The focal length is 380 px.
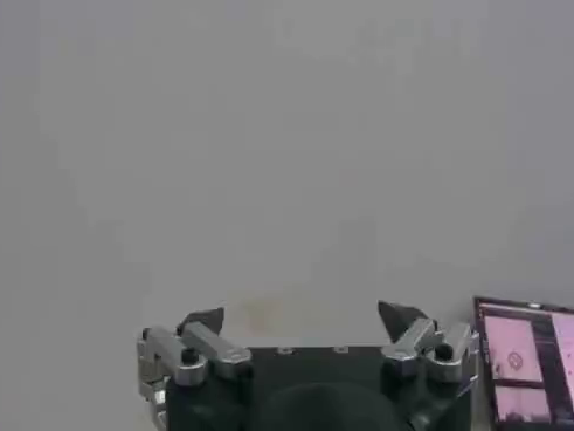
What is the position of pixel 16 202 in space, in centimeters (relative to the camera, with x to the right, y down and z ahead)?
(-48.7, -2.4, 67.9)

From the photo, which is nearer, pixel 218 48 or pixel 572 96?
pixel 218 48

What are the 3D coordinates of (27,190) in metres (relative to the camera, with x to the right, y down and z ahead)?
(-0.469, -0.045, 0.681)

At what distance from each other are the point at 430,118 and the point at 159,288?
64.6 cm

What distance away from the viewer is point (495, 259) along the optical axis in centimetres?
80.1

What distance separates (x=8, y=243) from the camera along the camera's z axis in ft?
2.202

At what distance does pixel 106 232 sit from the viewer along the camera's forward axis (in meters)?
0.690

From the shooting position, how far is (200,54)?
0.746 m

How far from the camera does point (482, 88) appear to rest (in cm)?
83.8

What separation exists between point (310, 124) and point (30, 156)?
1.716ft

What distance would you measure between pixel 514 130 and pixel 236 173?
622 millimetres

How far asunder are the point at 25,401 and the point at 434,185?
2.831 feet

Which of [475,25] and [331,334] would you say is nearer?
[331,334]

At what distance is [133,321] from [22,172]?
13.19 inches

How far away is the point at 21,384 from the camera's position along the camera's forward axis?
2.123 feet

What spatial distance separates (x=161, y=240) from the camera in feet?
2.298

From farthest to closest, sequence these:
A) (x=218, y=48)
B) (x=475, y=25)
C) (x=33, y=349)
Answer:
(x=475, y=25)
(x=218, y=48)
(x=33, y=349)

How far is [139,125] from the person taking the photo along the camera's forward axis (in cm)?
71.6

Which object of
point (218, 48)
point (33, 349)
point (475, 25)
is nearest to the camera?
point (33, 349)

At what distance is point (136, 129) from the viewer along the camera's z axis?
2.344 ft

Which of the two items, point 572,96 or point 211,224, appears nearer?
point 211,224

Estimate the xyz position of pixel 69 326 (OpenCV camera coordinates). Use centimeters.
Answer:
(-38.9, 19.7, 67.1)

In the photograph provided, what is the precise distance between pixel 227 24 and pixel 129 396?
2.386 ft
